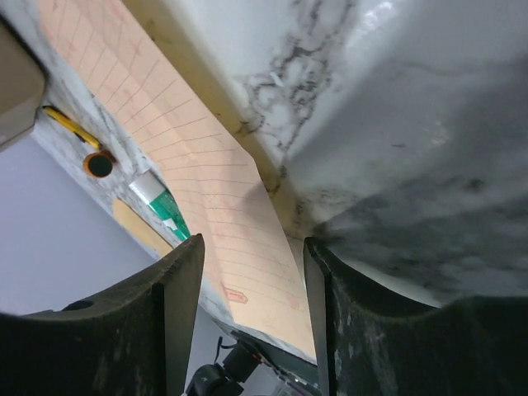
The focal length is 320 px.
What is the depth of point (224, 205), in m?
0.181
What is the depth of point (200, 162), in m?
0.171
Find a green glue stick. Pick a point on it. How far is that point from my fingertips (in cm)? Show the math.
Where the fingertips would meet: pixel (253, 242), depth ≈ 14.9 cm
Green glue stick: pixel (147, 187), depth ≈ 25.6 cm
Ahead = object depth − fingertip depth = 25.6 − 14.9 = 10.7 cm
Right of the fingertips ≈ -8.9 cm
Down from the fingertips ≈ -3.0 cm
Distance = √(ahead² + right² + down²) = √(10.7² + (-8.9)² + (-3.0)²) = 14.2 cm
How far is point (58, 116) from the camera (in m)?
0.338
